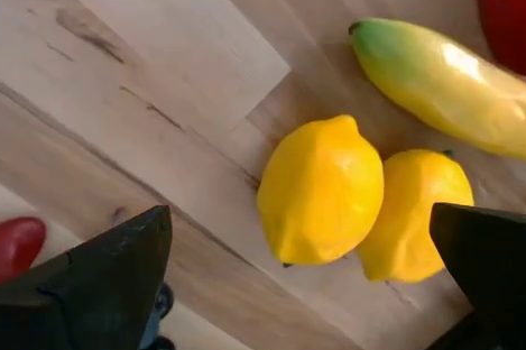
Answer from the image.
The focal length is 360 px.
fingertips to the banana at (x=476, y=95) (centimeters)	9.4
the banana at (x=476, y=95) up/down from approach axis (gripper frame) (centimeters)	2.7 up
